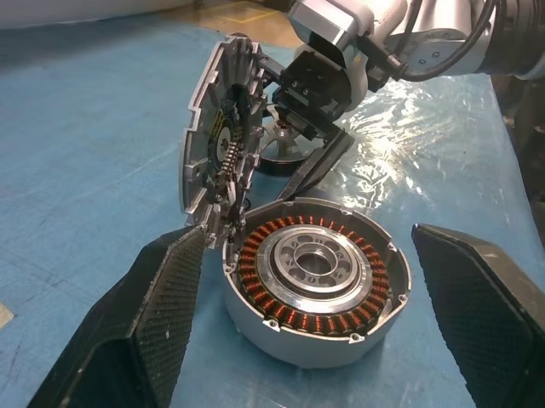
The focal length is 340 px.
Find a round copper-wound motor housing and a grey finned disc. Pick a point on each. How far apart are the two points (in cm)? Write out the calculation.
Round copper-wound motor housing: pixel (317, 280), depth ≈ 16.2 cm
Grey finned disc: pixel (218, 159), depth ≈ 15.3 cm
Gap across the image ≈ 7.3 cm
Depth gap = 16.2 - 15.3 = 0.9 cm
Straight-line distance = sqrt(gap across the image^2 + depth gap^2) = sqrt(7.3^2 + 0.9^2) = 7.4 cm
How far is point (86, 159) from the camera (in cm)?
27.3
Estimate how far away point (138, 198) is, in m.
0.24
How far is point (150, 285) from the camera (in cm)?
6.8
